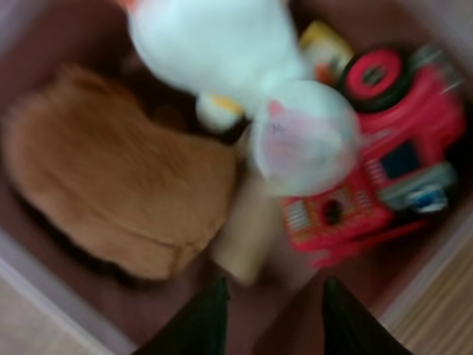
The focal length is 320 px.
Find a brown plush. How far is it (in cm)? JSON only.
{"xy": [126, 180], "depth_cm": 13.5}
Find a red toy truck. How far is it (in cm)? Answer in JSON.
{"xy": [393, 88], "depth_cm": 13.5}
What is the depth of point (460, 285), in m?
0.221
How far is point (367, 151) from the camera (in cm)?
13.9
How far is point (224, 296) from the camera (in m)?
0.088
